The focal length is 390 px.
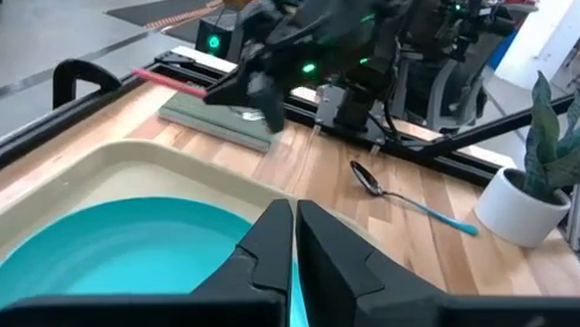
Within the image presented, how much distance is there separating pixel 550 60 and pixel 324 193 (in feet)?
15.559

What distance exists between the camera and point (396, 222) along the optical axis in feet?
1.728

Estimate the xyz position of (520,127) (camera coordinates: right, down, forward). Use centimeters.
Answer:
(35.9, -5.7, 61.9)

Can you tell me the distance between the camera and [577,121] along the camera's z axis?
21.42 inches

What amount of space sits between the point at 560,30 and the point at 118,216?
16.223 feet

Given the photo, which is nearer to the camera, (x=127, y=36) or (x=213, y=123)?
(x=213, y=123)

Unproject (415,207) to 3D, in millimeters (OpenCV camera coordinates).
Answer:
(181, 63, 572)

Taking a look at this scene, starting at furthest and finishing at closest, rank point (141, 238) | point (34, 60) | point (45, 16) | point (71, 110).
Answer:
point (45, 16) → point (34, 60) → point (71, 110) → point (141, 238)

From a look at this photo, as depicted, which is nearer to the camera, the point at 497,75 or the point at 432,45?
the point at 432,45

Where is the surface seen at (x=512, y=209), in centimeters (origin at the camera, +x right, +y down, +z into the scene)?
(30.7, 6.3, 55.2)

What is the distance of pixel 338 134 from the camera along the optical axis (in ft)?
2.214

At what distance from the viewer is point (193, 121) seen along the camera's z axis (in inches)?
22.80

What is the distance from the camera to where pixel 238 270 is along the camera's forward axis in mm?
66

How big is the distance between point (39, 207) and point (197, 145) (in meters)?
0.222

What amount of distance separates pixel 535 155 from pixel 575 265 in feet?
0.551

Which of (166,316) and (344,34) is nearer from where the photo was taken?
(166,316)

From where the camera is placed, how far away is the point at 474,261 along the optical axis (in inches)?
19.85

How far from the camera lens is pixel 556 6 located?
4001mm

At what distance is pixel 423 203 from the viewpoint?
1.924 ft

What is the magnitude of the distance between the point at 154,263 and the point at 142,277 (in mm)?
19

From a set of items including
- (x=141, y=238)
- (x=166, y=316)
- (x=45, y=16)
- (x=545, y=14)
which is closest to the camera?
(x=166, y=316)

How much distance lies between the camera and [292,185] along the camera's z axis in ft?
1.732

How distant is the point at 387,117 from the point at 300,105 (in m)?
0.162
